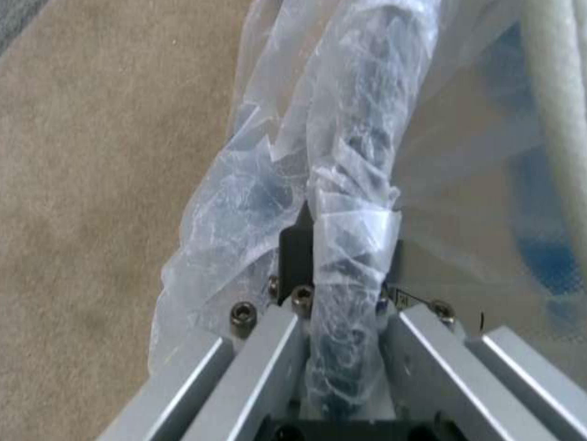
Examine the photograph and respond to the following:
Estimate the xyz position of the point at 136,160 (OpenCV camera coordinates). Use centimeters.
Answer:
(-23.5, -6.8, 44.6)

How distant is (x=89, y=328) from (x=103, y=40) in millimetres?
345

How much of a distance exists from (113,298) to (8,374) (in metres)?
0.133

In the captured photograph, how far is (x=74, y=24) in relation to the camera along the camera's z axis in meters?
0.490

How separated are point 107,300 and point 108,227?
0.077 meters

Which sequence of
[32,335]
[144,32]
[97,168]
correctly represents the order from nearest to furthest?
[32,335]
[97,168]
[144,32]

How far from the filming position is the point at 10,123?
0.434m

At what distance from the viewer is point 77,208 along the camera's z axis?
0.419m

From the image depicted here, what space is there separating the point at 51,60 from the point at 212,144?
273 millimetres

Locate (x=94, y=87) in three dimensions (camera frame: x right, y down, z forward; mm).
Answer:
(-311, -156, 463)

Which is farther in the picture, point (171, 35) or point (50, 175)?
point (171, 35)

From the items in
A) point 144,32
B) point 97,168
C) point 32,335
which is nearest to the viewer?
point 32,335

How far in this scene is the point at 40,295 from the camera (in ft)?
1.276

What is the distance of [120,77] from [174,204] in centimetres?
18.7

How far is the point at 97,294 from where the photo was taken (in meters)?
0.399

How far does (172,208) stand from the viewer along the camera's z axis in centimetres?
43.8

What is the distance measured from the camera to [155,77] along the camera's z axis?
1.582 feet

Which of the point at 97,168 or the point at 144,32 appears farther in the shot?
the point at 144,32

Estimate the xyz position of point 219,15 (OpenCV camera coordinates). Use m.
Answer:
(-0.129, -0.268, 0.524)

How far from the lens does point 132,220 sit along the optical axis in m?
0.426

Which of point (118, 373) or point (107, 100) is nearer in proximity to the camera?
point (118, 373)

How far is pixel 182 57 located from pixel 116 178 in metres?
0.184

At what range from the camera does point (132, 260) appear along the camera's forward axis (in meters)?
0.415
